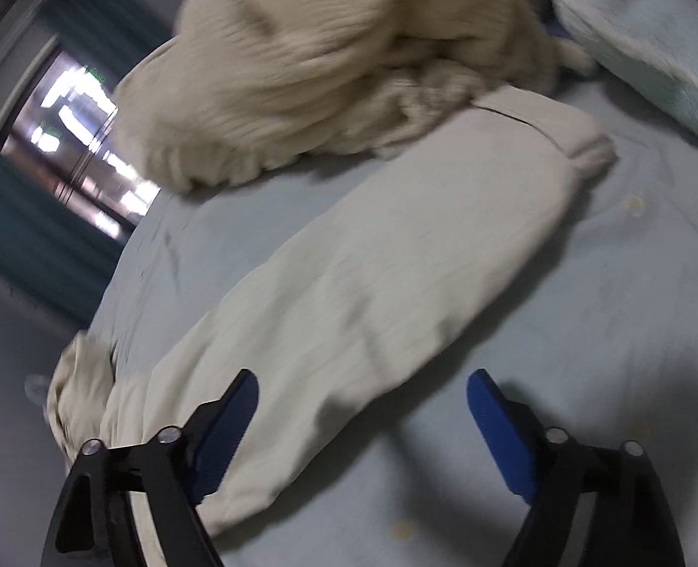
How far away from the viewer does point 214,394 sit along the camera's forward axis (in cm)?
18.2

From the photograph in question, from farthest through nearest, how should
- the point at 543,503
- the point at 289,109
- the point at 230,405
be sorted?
the point at 289,109 > the point at 230,405 > the point at 543,503

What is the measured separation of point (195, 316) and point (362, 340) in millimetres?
252

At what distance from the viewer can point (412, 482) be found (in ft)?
0.37

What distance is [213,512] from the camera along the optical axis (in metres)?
0.14

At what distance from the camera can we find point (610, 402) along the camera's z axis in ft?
0.27

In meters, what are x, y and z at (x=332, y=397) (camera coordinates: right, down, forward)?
(-0.008, 0.053, 0.136)

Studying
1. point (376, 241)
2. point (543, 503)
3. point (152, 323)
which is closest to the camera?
point (543, 503)

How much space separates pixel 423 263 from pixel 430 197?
0.04 m

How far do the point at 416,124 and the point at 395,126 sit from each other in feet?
0.08

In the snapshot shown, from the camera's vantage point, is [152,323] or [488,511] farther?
[152,323]

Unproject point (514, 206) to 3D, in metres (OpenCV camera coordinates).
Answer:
(0.075, -0.036, 0.121)

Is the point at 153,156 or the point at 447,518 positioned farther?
the point at 153,156

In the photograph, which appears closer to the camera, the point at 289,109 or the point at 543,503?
the point at 543,503

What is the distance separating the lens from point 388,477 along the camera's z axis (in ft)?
0.40

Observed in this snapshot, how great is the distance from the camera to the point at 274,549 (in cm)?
12.5

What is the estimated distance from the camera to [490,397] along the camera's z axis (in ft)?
0.28

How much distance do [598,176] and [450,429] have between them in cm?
16.5

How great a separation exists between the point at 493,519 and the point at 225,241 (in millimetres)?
395

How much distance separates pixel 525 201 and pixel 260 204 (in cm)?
32.7

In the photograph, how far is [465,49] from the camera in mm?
162

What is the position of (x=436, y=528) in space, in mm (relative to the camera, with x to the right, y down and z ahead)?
(36, 106, 95)

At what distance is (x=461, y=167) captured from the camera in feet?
0.48
